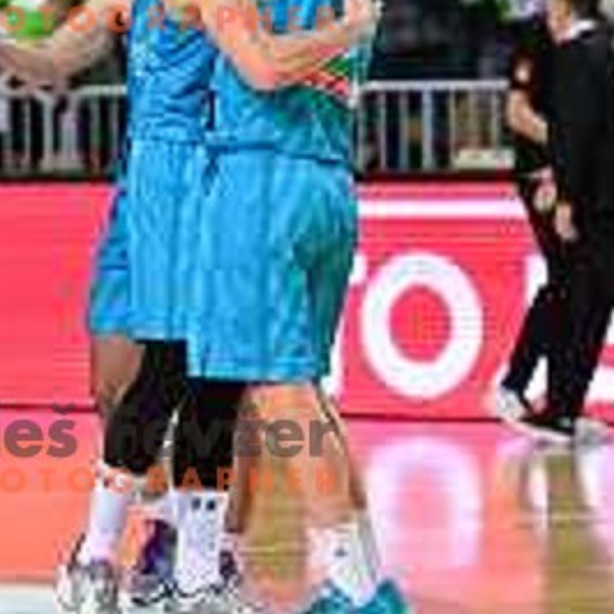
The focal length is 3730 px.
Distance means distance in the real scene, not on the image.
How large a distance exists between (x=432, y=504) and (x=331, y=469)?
181 inches

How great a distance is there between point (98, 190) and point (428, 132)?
1.80 meters

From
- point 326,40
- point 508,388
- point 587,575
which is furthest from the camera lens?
point 508,388

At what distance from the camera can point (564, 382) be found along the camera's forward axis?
16.2 metres

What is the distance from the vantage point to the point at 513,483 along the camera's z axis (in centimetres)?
1412

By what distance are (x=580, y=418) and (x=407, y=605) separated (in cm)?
676

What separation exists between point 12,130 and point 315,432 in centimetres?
1218

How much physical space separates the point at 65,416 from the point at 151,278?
9119 mm

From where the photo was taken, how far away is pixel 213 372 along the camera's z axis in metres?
8.72

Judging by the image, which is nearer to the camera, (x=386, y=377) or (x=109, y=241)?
(x=109, y=241)

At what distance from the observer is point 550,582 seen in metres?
10.6

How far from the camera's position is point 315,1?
28.6ft

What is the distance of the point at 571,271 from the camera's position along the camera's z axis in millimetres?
16081

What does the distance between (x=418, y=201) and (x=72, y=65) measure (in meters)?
8.03

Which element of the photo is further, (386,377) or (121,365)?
(386,377)

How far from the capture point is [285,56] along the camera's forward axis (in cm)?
854

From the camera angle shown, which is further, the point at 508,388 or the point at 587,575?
the point at 508,388

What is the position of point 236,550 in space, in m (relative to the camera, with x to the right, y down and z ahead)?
(-0.18, 0.63, 9.63)

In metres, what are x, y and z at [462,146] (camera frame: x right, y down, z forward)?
(0.80, -0.82, 19.02)

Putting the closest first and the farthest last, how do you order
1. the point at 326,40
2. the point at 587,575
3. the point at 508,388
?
the point at 326,40, the point at 587,575, the point at 508,388

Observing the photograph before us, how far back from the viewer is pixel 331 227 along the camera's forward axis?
8795 mm

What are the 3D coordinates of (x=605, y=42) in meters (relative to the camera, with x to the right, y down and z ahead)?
(1.28, -1.13, 15.89)

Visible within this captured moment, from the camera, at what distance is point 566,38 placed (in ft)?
52.2
